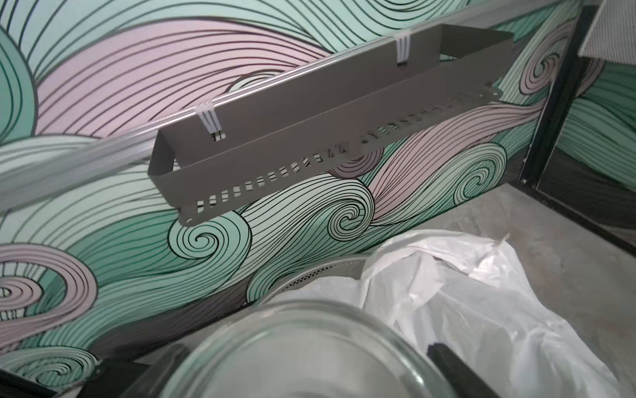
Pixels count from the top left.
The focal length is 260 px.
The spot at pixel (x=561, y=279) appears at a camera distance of forty-eight centimetres.
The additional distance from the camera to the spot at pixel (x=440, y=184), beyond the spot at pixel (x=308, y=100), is twenty-six centimetres.
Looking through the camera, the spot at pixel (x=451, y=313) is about twenty-two centimetres away.
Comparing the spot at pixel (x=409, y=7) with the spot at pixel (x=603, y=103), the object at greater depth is the spot at pixel (x=603, y=103).
